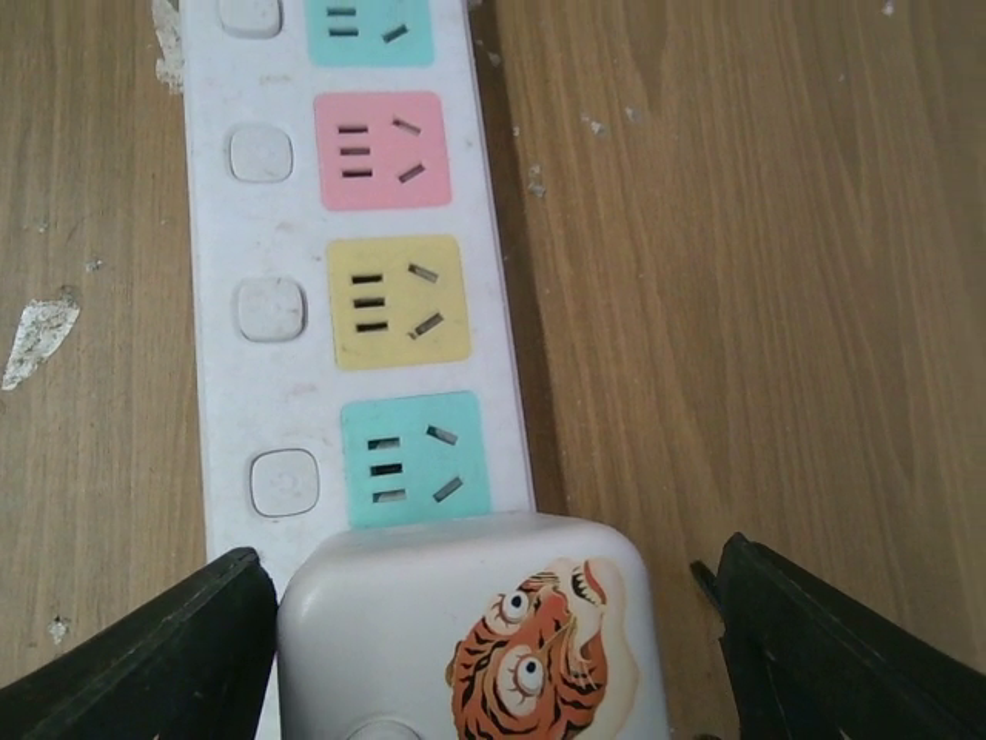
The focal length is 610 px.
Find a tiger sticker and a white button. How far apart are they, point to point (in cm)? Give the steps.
Tiger sticker: pixel (543, 669), depth ≈ 8.6 cm
White button: pixel (285, 474), depth ≈ 14.0 cm
Difference across the image ≈ 5.9 cm
Depth difference = 14.0 − 8.6 = 5.4 cm
Total distance = √(difference across the image² + depth difference²) = √(5.9² + 5.4²) = 8.0 cm
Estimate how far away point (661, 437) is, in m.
0.192
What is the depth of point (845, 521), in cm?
19.8
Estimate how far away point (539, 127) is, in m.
0.204
